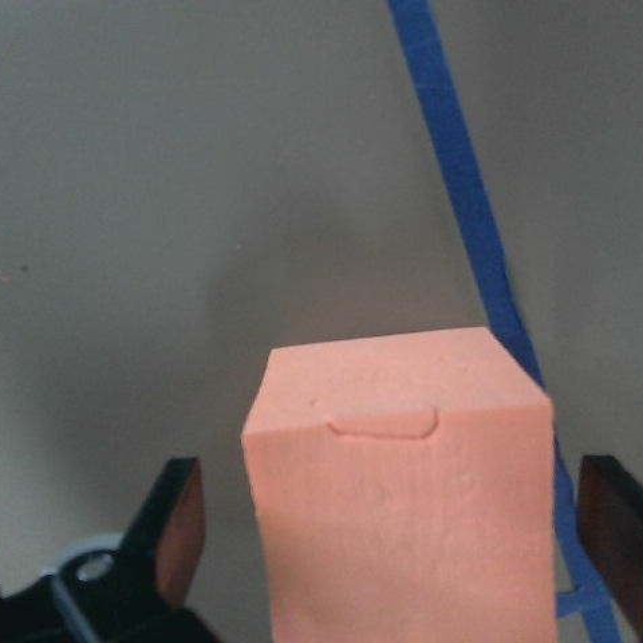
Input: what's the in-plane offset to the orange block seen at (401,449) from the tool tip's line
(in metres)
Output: right 0.000 m / up 0.021 m
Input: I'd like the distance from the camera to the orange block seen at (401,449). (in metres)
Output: 0.121 m
